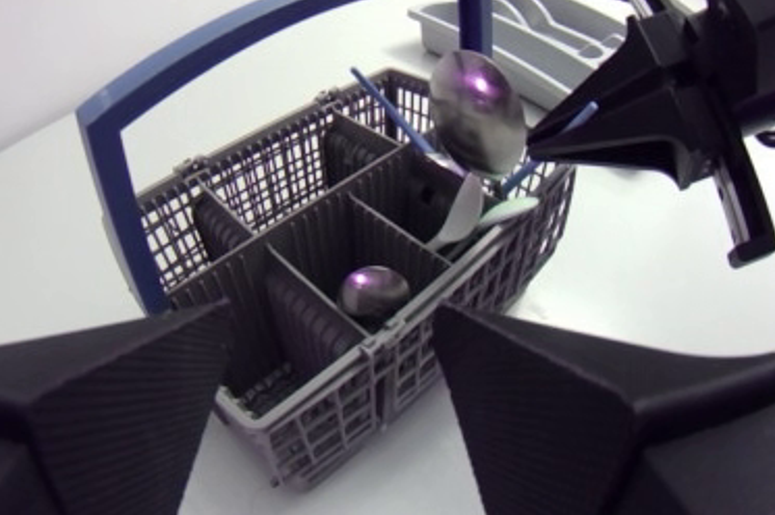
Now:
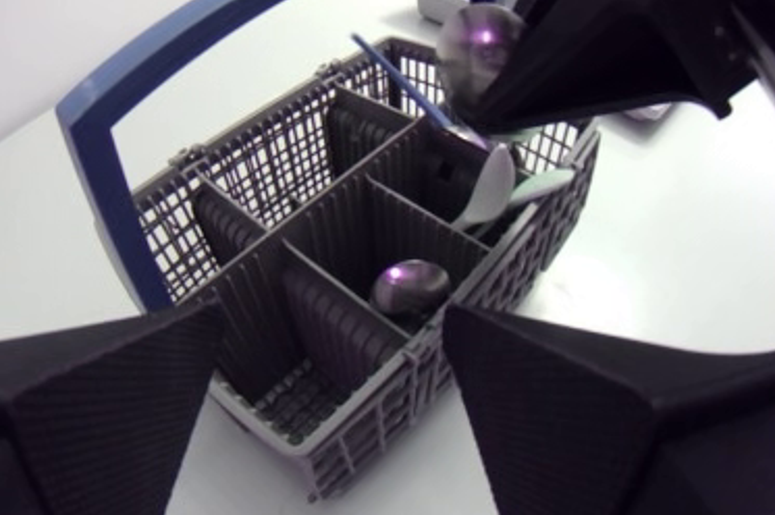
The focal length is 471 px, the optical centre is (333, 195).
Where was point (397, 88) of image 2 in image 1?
[391, 118]
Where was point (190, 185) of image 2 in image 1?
[191, 193]
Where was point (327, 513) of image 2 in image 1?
[297, 505]
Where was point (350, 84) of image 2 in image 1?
[347, 110]
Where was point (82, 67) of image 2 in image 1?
[96, 77]
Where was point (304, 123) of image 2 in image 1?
[302, 144]
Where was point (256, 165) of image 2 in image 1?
[254, 179]
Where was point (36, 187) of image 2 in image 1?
[45, 188]
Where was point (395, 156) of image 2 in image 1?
[378, 178]
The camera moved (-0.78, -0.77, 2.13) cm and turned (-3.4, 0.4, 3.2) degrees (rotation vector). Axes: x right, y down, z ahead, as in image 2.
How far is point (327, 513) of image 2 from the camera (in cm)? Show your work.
Match in image 1: (297, 505)
Lens distortion: too large to triangulate
Estimated depth ~ 20.3 cm
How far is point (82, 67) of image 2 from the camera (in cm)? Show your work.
Match in image 1: (96, 77)
Lens distortion: too large to triangulate
Estimated depth ~ 56.5 cm
